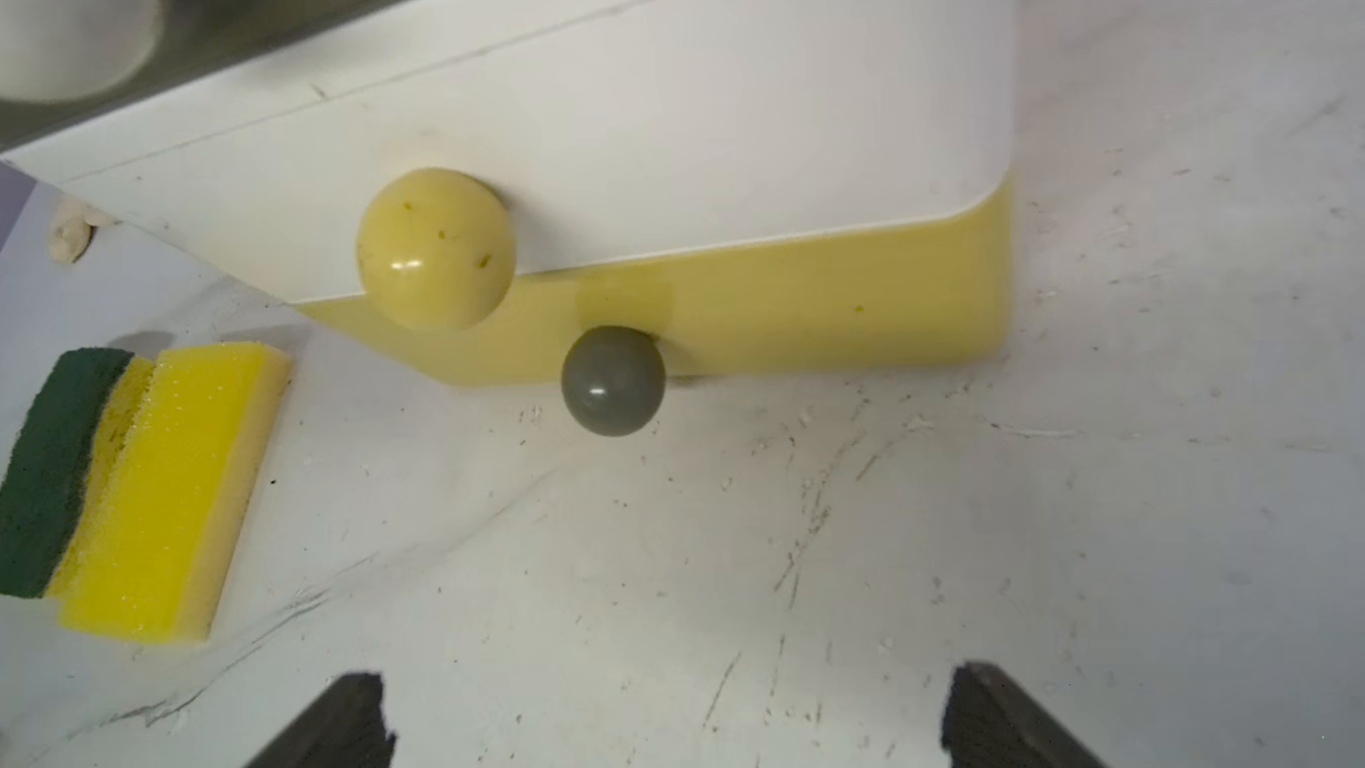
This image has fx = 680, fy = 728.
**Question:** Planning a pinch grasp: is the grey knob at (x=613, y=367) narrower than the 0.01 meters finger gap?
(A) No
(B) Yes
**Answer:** A

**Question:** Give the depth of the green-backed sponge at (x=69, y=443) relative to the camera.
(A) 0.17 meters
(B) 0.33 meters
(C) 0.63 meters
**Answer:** B

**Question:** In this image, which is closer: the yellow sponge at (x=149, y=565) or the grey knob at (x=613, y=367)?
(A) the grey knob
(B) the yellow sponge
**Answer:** A

